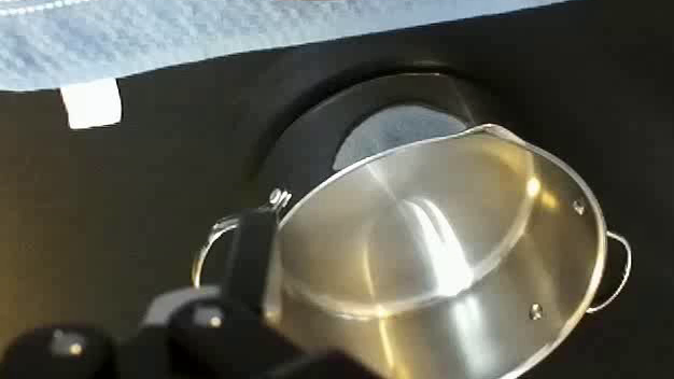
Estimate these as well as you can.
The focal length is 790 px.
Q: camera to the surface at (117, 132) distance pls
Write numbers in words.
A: Fifty-five centimetres.
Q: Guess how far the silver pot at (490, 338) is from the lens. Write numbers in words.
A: Sixty-five centimetres.
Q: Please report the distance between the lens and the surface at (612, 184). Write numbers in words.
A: Sixty-six centimetres.
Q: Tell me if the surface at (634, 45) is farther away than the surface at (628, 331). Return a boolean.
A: False
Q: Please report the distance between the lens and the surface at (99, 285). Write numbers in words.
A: Sixty-three centimetres.
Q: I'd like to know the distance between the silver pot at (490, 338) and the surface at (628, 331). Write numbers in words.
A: Twenty-one centimetres.
